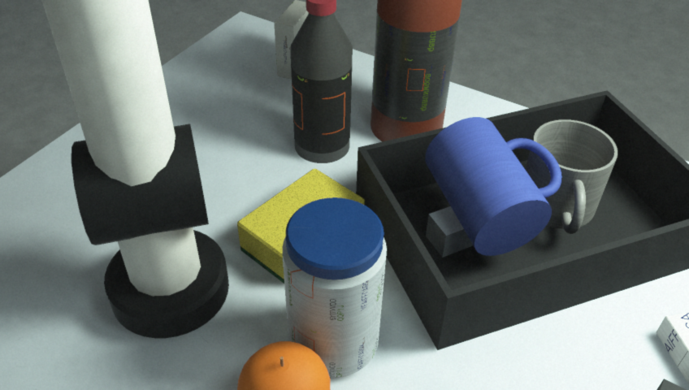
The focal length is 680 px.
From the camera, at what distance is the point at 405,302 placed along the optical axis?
0.633 metres

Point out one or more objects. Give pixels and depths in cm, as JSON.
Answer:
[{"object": "mug", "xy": [574, 184], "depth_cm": 65.0}, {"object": "bottle", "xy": [321, 85], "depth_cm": 69.8}, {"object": "jar", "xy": [335, 282], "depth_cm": 48.6}]

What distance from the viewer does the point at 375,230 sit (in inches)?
19.71

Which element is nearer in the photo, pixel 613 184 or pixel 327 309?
pixel 327 309

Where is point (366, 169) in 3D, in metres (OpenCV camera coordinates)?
(0.022, -0.025, 0.667)

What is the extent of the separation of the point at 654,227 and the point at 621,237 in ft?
0.139

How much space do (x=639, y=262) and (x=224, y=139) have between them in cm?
46.9

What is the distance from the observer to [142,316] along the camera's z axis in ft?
1.894

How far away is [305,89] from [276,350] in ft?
0.977

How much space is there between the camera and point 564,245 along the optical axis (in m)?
0.684

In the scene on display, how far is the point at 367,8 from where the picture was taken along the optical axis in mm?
2802

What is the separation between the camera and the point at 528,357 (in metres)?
0.592

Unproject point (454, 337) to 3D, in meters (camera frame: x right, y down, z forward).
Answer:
(0.096, 0.125, 0.591)

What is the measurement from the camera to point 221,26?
3.235 feet

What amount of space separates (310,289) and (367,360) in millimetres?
117

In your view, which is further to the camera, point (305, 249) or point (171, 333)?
point (171, 333)

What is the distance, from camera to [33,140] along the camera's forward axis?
2.156 metres
